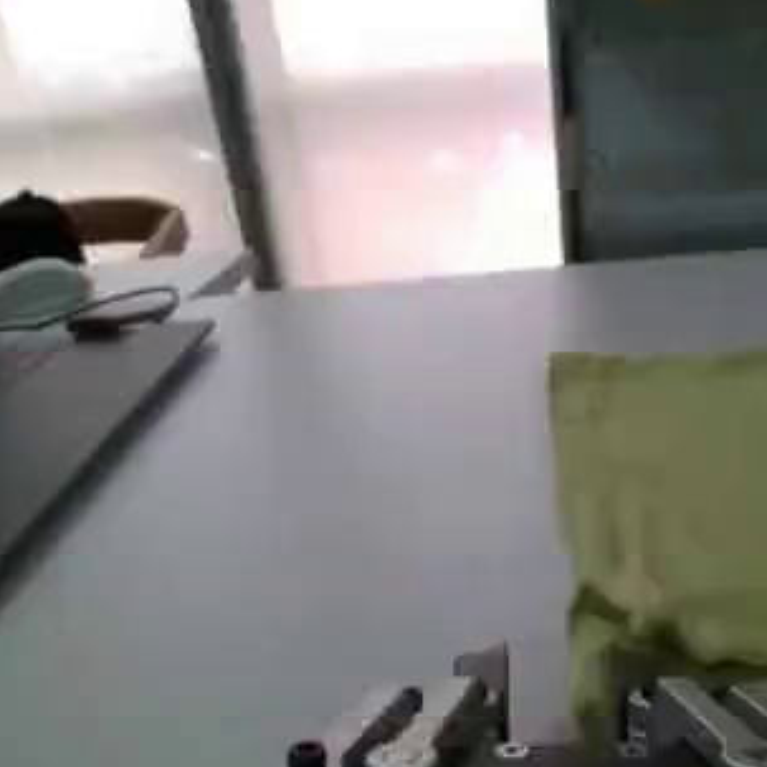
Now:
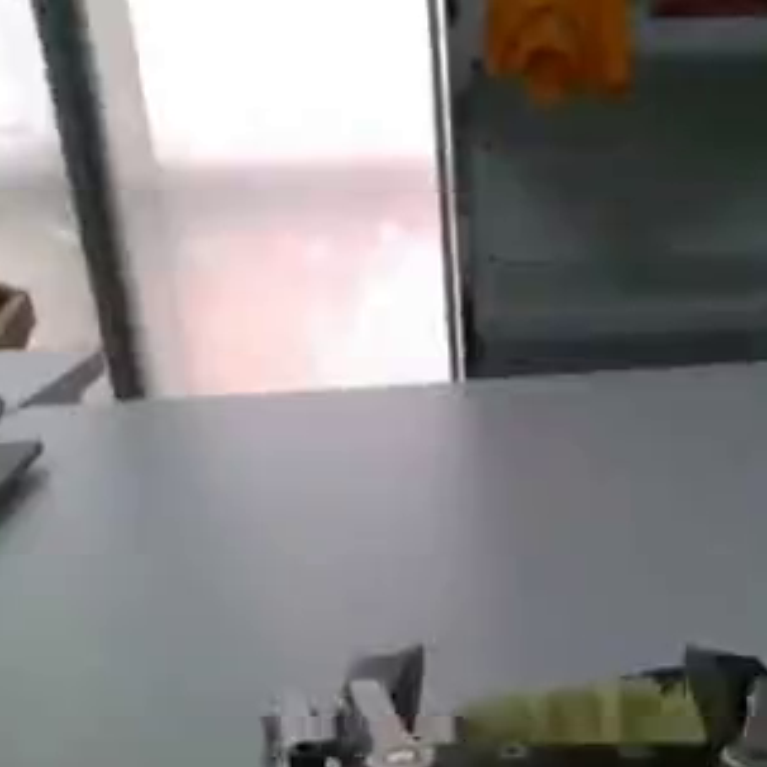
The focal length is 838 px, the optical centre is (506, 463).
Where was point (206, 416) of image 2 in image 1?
[340, 302]
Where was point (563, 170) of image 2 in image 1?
[676, 64]
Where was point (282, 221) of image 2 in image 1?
[404, 130]
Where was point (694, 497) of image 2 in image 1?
[747, 355]
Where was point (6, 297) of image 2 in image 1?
[163, 212]
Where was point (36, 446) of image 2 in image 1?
[208, 325]
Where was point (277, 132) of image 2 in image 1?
[397, 42]
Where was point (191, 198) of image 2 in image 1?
[319, 114]
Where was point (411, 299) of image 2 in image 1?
[527, 202]
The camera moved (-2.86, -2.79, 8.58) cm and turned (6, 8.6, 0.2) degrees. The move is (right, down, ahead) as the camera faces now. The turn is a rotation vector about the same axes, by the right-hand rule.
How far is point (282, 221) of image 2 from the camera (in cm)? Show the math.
In image 1: (404, 130)
Lens distortion: small
Without the rotation = (404, 130) rotated by (-6, -8.6, -0.2) degrees = (278, 220)
Disparity in x = 278 − 282 = -4 px, too small to triangulate
Depth ≈ 165.9 cm
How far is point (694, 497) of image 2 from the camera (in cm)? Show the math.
In image 1: (747, 355)
Lens distortion: small
Without the rotation = (747, 355) rotated by (-6, -8.6, -0.2) degrees = (614, 445)
Disparity in x = 614 − 694 = -80 px
Pixels from centre = 614 − 506 = 108 px
Depth = (focal length × move right − pixels from centre × move ahead) ÷ disparity = (838 × (-2.86) − 108 × 8.58) ÷ (-80) = (-2396.68 − 926.64) ÷ (-80) = -3323.32 ÷ (-80) = 41.5 cm
